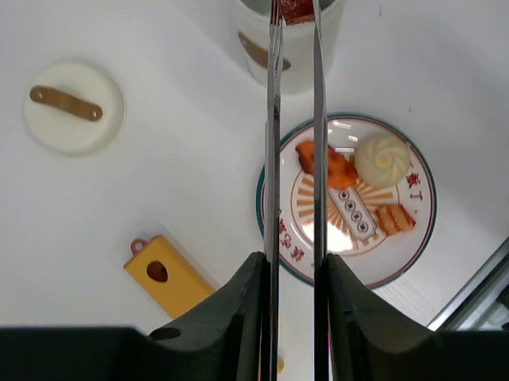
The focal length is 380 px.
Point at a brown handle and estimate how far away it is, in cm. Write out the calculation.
Position in the image: (43, 94)
Edge pixels: (31, 90), (102, 115)
Apparent size = √((102 - 31)² + (115 - 90)²) = 75 px
Actual size ≈ 8.0 cm
Distance = focal length × actual size / apparent size = 380 × 8.0 / 75 = 40.5 cm
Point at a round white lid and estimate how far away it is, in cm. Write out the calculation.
Position in the image: (77, 86)
Edge pixels: (29, 86), (117, 130)
Apparent size = √((117 - 29)² + (130 - 86)²) = 98 px
Actual size ≈ 10.3 cm
Distance = focal length × actual size / apparent size = 380 × 10.3 / 98 = 39.9 cm
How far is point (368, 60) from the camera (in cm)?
44.7
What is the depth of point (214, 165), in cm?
43.8
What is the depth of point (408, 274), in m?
0.436
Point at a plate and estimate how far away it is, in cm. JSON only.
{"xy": [378, 258], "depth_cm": 42.8}
